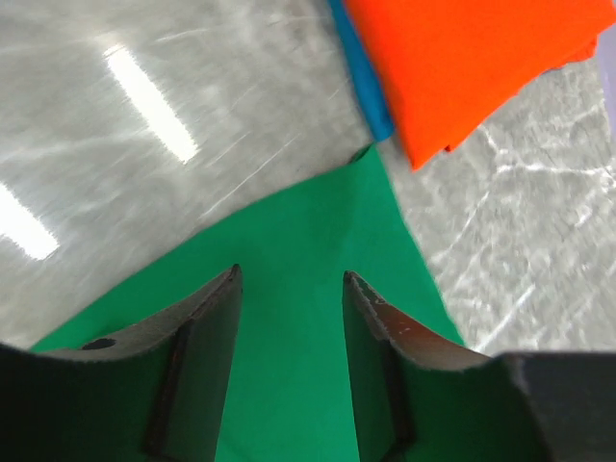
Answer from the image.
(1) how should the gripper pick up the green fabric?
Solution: pinch an edge or corner gently
(2) From the camera, how far is the green t-shirt @ 289,385? (in millimeters) Just the number.
Solution: 293
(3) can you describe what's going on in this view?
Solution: two black gripper fingers are over a green piece of fabric lying on a shiny grey surface. folded orange fabric and a strip of something blue sit near the top, and there are bright light reflections on the surface.
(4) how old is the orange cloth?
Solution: can't tell from a photo
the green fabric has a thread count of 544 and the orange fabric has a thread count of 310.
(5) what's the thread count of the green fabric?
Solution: the green fabric's thread count is 544.
(6) Estimate how far the point @ 361,67 lies from the green t-shirt @ 289,385 in the physical scene. (in millimeters) Just the number.
Solution: 238
